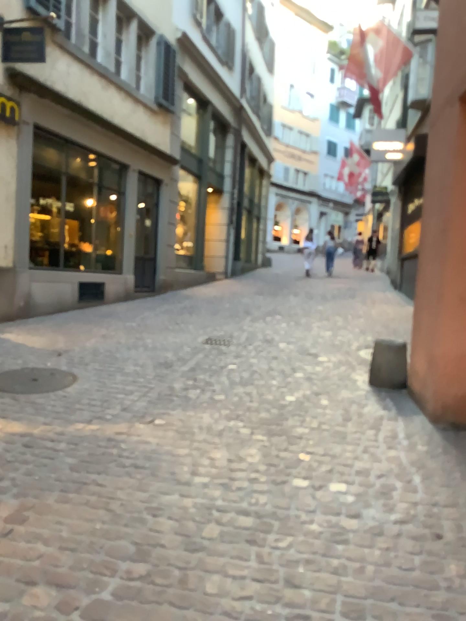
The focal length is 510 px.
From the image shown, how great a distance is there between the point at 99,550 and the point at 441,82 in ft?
12.4

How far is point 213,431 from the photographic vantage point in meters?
3.31

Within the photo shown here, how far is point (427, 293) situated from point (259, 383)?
1.54 meters

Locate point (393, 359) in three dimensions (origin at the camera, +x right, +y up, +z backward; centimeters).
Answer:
(138, -47, -433)

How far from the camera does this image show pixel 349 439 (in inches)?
126

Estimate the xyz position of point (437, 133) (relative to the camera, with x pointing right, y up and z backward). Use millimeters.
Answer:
(1535, 1276, -3803)

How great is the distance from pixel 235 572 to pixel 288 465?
95 cm

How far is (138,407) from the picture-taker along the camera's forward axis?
12.3 feet

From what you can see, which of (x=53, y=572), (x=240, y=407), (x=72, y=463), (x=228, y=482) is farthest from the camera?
(x=240, y=407)

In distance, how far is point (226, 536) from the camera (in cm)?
215

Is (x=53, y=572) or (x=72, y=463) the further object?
(x=72, y=463)

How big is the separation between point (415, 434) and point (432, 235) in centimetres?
152

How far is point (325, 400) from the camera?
12.9 ft

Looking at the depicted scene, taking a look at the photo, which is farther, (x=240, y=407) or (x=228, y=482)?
(x=240, y=407)

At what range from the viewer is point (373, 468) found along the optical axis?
2801 mm

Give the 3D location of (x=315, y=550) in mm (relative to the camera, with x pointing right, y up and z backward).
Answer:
(339, -1003, -2061)

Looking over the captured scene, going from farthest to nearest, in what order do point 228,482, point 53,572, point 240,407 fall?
point 240,407 > point 228,482 > point 53,572

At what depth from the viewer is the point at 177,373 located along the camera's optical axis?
15.1 ft

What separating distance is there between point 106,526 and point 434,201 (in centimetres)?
318

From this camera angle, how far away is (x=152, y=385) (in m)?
4.26

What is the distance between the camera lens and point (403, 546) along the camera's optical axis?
2105 millimetres

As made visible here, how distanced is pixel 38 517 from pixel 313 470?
4.58 ft
